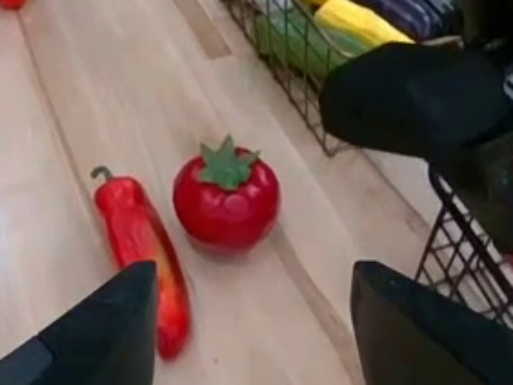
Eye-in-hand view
The tomato at x=226, y=189 — how wide is it in reality in cm?
Answer: 6.6 cm.
What distance is the tomato at x=226, y=189 from the camera at in cm?
Answer: 35.9 cm.
the depth at the long red pepper at x=137, y=238 in cm?
Answer: 36.7 cm.
